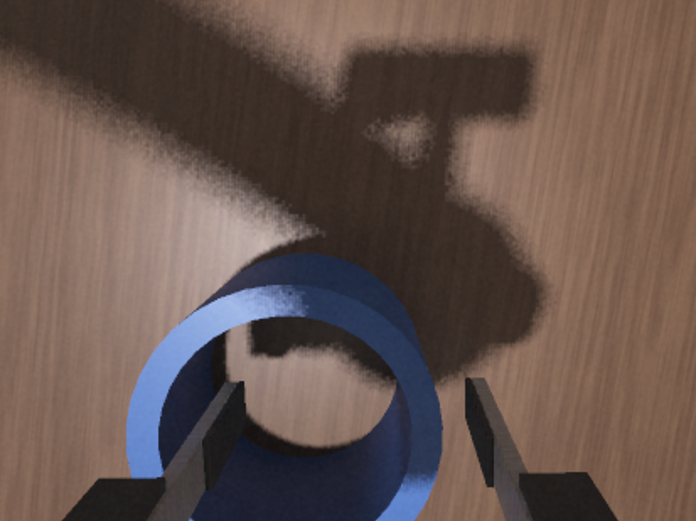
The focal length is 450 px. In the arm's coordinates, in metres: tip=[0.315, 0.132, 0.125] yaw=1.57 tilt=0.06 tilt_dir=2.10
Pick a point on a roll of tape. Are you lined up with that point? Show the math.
Roll of tape: pixel (272, 479)
Spot straight below the gripper: (356, 349)
Gap right in the image ≈ -0.033 m
Gap up in the image ≈ -0.043 m
Image right, in the arm's axes = (cos(yaw), sin(yaw)) = (cos(1.57), sin(1.57)) = (0.001, 1.000)
Image up, in the arm's axes = (-sin(yaw), cos(yaw)) = (-1.000, 0.001)
Move = gap right × image right + gap up × image up = -0.033 × (0.001, 1.000) + (-0.043) × (-1.000, 0.001) = (0.043, -0.033) m
New position = tip + move = (0.315, 0.132) + (0.043, -0.033) = (0.358, 0.099) m
Length of the move = √(0.043² + (-0.033)²) = 0.054 m
Lined up (within 0.02 m)? 0.054 ≥ 0.02, so no
